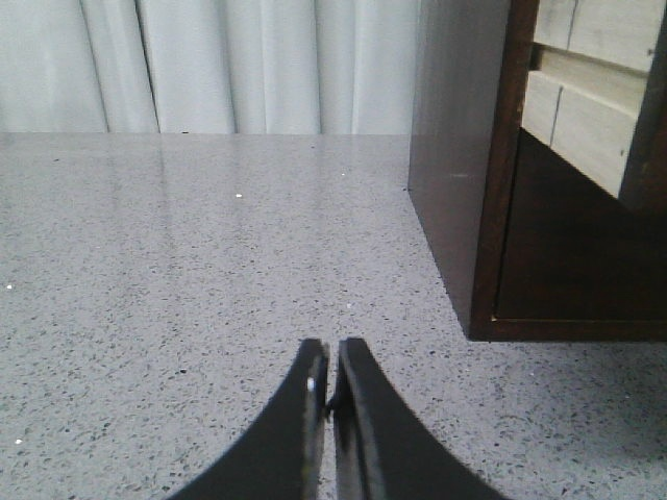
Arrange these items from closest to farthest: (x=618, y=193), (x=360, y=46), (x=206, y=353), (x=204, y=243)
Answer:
(x=618, y=193)
(x=206, y=353)
(x=204, y=243)
(x=360, y=46)

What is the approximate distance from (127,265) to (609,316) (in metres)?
0.30

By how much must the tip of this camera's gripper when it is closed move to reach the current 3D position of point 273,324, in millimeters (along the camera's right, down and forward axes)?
(-34, 21, 174)

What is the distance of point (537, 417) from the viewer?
0.23 metres

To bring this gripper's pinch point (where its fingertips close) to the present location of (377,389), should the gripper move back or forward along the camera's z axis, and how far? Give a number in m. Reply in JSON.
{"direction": "back", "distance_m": 0.027}

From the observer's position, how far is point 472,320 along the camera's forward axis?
26.7cm

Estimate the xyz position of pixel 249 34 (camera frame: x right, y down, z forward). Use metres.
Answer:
(-0.110, -0.253, 0.673)

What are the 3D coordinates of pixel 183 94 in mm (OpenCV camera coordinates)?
(-202, -182, 696)

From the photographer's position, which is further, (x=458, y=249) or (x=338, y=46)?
(x=338, y=46)

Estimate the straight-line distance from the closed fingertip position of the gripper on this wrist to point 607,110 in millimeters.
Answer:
113

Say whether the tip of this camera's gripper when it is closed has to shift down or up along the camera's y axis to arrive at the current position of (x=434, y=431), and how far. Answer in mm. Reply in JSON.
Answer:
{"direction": "down", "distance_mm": 52}

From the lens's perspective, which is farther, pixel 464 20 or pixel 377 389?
pixel 464 20

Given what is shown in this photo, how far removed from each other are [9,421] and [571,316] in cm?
26.6

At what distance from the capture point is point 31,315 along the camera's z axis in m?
0.30

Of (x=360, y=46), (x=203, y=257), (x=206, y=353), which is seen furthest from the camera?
(x=360, y=46)

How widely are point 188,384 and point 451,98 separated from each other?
21.4 cm

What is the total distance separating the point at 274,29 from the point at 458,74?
43.5 centimetres

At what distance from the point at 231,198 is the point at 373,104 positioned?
0.31 meters

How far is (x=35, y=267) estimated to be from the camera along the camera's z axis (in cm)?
35.6

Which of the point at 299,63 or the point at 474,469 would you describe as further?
the point at 299,63

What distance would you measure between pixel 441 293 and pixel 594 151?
0.17m

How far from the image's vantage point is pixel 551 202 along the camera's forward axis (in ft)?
0.78

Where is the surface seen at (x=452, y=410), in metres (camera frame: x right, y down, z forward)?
(0.052, 0.080, 0.228)

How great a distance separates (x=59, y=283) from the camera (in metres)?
0.34

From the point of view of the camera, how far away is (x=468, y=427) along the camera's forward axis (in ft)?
0.72

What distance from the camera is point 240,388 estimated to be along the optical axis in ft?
0.79

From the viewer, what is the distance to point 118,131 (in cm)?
72.2
